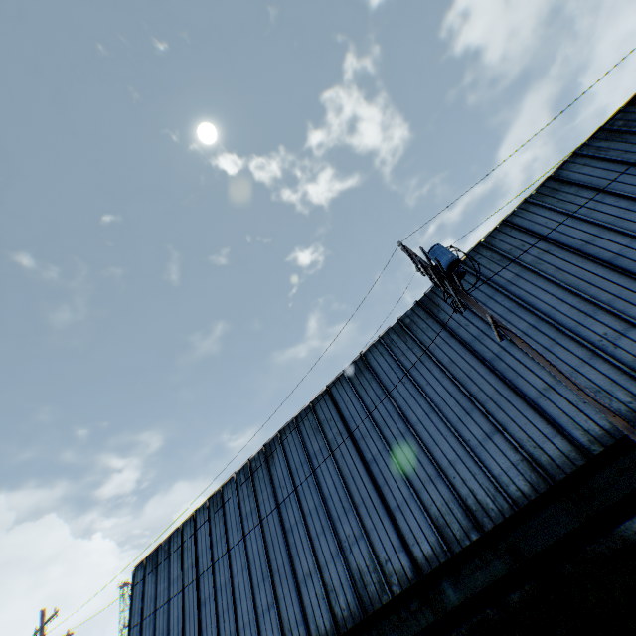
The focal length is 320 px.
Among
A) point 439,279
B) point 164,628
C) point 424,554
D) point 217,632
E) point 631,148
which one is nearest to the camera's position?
point 439,279

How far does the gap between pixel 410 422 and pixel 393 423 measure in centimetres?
91

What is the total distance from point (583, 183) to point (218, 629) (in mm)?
27894

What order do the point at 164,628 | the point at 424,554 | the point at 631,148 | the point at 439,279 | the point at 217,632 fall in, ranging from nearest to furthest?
the point at 439,279, the point at 424,554, the point at 631,148, the point at 217,632, the point at 164,628

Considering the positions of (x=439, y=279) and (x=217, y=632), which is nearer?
(x=439, y=279)

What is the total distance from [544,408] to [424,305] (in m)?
7.20

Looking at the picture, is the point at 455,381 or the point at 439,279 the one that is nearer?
the point at 439,279

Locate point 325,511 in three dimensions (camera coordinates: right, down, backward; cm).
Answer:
(36, 927, -1526)

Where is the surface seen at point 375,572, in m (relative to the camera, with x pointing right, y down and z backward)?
(2.29, 10.23, -12.76)

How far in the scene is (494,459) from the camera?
39.0ft

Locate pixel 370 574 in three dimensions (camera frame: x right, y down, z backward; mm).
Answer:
(2107, 10375, -12844)

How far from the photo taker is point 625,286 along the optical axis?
1166 centimetres

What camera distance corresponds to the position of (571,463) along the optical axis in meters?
10.4

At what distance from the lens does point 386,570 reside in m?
12.5

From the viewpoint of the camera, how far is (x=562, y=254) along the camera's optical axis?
1359 cm

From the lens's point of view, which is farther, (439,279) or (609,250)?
(609,250)

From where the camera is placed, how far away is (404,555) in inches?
487

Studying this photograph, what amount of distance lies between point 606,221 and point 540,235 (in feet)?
7.42

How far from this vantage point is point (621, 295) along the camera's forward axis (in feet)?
38.1

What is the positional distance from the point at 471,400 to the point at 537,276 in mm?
6162

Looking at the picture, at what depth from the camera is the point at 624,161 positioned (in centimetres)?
1360

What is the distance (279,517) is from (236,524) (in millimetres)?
3765

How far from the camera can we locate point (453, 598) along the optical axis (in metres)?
11.0
